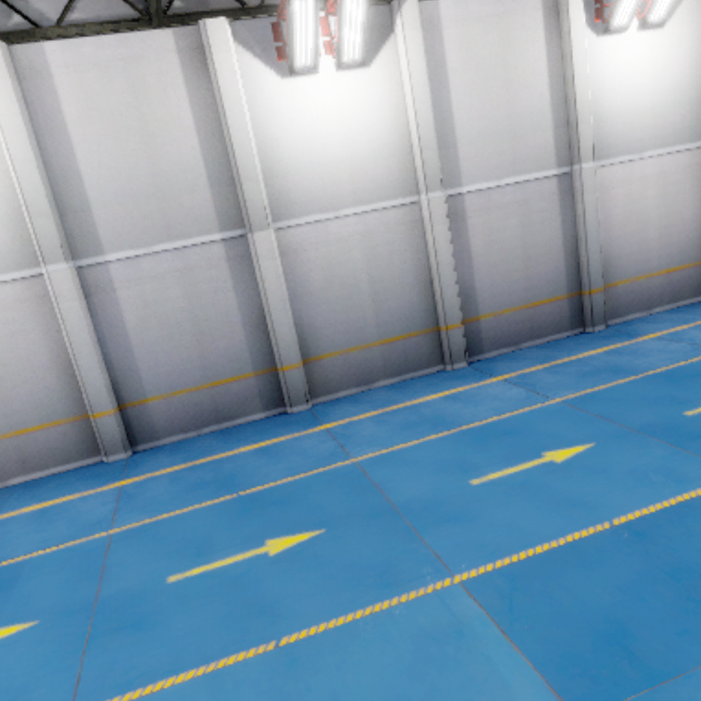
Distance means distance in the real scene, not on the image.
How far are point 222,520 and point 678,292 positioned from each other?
13624 millimetres

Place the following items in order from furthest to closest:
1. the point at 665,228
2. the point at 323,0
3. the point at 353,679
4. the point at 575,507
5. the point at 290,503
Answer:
the point at 665,228 → the point at 323,0 → the point at 290,503 → the point at 575,507 → the point at 353,679

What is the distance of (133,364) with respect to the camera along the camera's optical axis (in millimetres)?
12283

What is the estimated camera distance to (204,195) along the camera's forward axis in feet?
40.0

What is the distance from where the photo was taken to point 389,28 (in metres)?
12.7

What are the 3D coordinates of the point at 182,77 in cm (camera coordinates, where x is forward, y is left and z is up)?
(1175, 327, 527)

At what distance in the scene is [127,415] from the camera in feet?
40.7

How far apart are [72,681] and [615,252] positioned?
48.1 ft

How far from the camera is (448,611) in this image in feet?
18.9

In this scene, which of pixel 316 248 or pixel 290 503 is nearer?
pixel 290 503

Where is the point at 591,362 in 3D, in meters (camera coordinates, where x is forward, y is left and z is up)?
(12.73, -5.23, -0.29)

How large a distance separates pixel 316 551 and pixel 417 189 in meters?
8.89

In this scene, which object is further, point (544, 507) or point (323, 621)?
point (544, 507)

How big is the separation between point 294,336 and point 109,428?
432 centimetres

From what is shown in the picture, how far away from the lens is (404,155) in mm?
13234

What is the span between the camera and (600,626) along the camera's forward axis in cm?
519

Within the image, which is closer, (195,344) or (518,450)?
(518,450)

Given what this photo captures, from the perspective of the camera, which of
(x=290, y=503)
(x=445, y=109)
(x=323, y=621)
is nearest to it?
(x=323, y=621)

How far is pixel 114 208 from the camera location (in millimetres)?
11750

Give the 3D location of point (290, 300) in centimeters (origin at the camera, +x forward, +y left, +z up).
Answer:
(1301, 131, 108)

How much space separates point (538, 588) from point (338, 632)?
6.83 ft

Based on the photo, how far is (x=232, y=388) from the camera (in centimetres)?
1294

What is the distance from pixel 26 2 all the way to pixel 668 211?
592 inches
